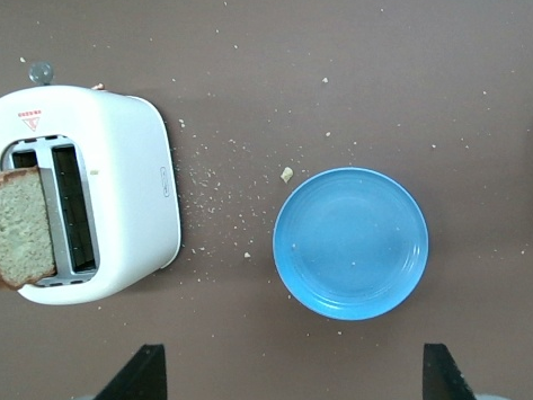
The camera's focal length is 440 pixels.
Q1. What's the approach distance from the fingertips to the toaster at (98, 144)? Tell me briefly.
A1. 266 mm or so.

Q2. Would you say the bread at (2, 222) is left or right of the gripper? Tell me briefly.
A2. Going by the photo, left.

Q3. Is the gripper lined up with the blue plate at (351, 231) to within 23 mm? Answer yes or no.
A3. no

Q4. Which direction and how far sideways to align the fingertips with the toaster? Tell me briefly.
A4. Probably 210 mm to the left.

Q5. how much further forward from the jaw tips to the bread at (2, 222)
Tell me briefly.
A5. Looks like 219 mm.

